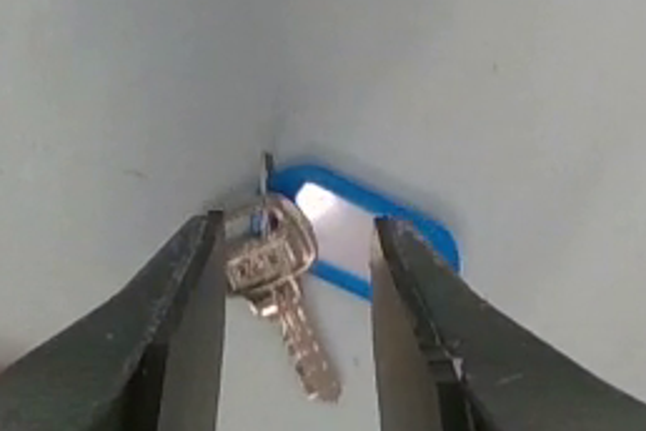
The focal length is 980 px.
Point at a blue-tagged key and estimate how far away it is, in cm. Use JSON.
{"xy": [339, 206], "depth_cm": 21.1}
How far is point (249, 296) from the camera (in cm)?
21.2
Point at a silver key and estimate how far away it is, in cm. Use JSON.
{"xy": [269, 259], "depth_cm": 21.1}
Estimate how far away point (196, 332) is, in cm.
10.8
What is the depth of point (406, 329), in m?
0.101
